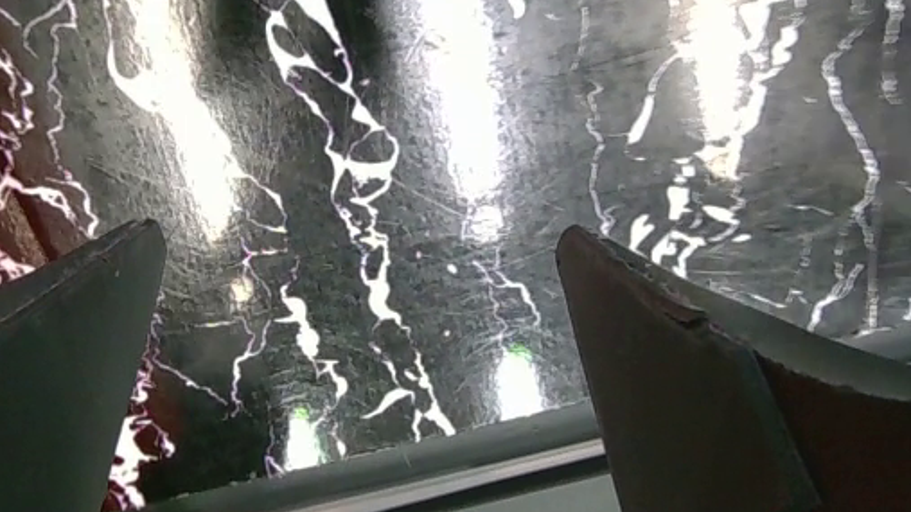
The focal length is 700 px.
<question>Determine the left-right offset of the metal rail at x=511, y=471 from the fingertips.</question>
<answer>Right 6.7cm</answer>
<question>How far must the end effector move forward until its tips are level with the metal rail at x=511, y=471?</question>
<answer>1.5cm</answer>
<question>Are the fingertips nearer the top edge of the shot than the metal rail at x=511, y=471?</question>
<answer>Yes</answer>
